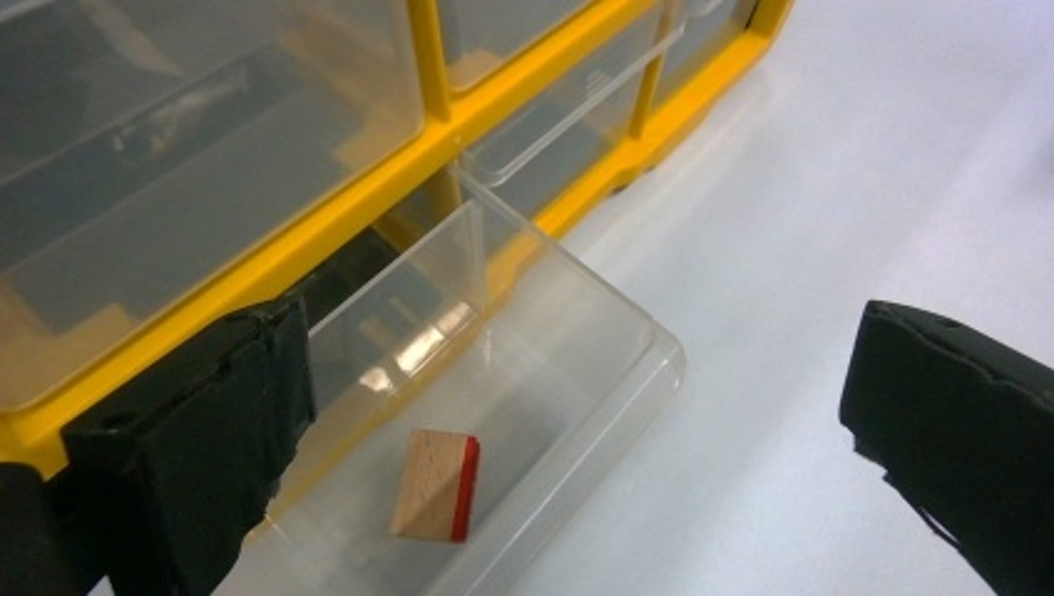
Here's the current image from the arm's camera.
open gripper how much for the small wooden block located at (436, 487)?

Side to side, the width of the small wooden block located at (436, 487) is about 2.5 centimetres.

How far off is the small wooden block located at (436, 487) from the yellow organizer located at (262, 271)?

The vector from the yellow organizer located at (262, 271) to the small wooden block located at (436, 487) has a length of 9.3 centimetres.

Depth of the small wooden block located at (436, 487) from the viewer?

From the lens, the small wooden block located at (436, 487) is about 18.1 centimetres away.

